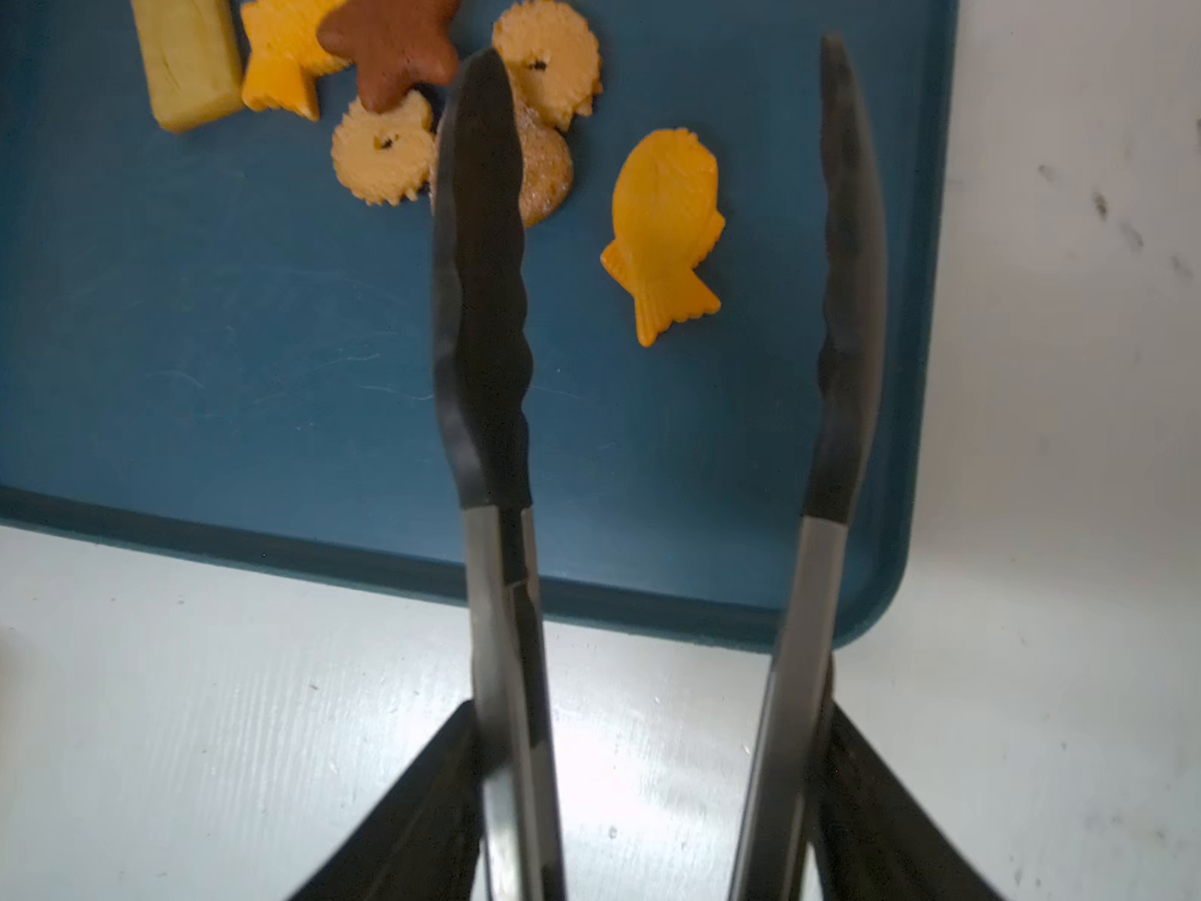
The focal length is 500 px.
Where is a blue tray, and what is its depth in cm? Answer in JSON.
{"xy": [173, 377], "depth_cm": 19.5}
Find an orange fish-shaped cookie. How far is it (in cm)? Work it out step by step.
Pixel: (668, 223)
Edges: (616, 235), (717, 240)
Apparent span = sqrt((717 - 616)^2 + (240 - 235)^2) = 101 px
Physical span: about 3.4 cm
Depth = focal length * physical span / apparent span = 500 * 3.4 / 101 = 16.8 cm
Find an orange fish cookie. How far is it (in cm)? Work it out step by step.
Pixel: (288, 64)
Edges: (248, 60), (347, 60)
Apparent span = 347 - 248 = 99 px
Physical span: about 3.5 cm
Depth = focal length * physical span / apparent span = 500 * 3.5 / 99 = 17.7 cm
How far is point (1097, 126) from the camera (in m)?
0.169
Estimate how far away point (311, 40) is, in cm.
18.3
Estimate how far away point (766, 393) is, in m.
0.171
